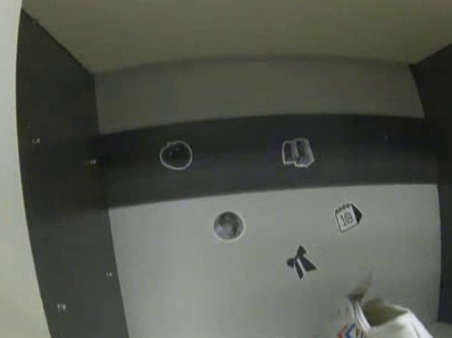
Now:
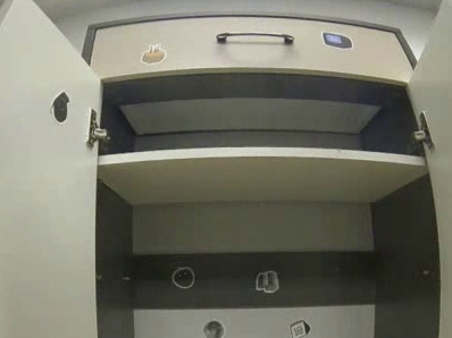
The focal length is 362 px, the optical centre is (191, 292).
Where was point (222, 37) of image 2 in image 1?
out of view
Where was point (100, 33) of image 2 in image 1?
out of view
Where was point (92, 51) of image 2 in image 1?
out of view
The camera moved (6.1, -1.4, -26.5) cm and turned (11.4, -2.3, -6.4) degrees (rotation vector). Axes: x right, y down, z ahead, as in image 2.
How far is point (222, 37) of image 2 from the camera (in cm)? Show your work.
In image 1: out of view, so can't triangulate
Estimated depth ≈ 40.3 cm
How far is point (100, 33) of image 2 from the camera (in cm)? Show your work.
In image 1: out of view, so can't triangulate
Estimated depth ≈ 42.7 cm
